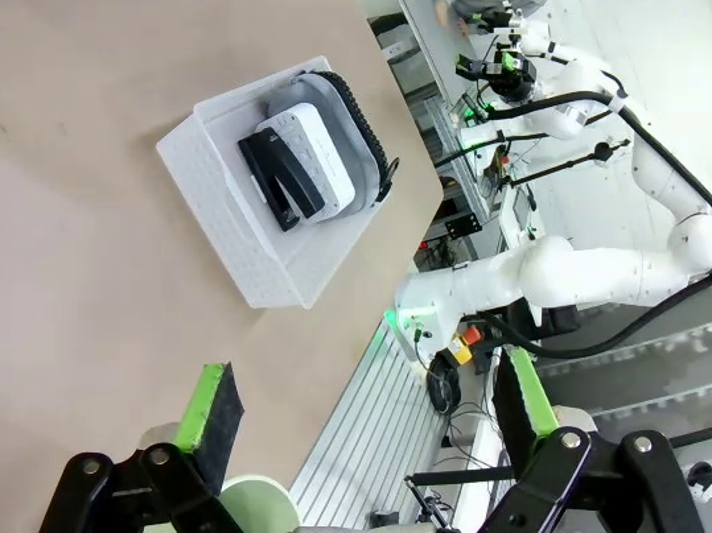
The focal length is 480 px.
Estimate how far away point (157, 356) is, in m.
0.376
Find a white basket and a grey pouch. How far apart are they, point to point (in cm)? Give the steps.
White basket: at (279, 268), depth ≈ 42.9 cm
Grey pouch: at (322, 90), depth ≈ 54.8 cm
Gap across the image ≈ 20.7 cm
Depth gap = 54.8 - 42.9 = 11.9 cm
Total distance = sqrt(gap across the image^2 + depth gap^2) = sqrt(20.7^2 + 11.9^2) = 23.9 cm
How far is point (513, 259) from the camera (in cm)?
94.9
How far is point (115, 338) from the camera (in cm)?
34.8
